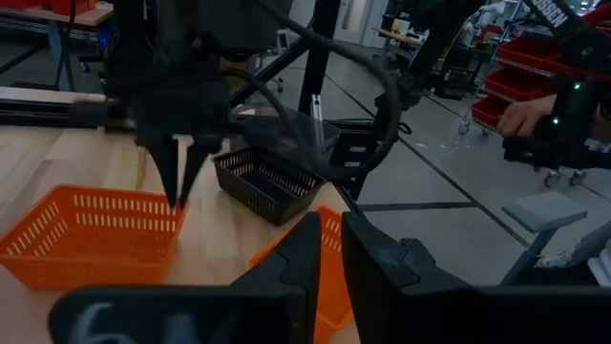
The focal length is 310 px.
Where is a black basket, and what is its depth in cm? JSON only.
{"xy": [263, 181], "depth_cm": 56.4}
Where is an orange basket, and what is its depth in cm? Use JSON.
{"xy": [94, 237], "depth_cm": 38.1}
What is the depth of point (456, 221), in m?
2.239
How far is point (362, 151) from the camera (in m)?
0.841
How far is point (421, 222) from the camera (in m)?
2.135
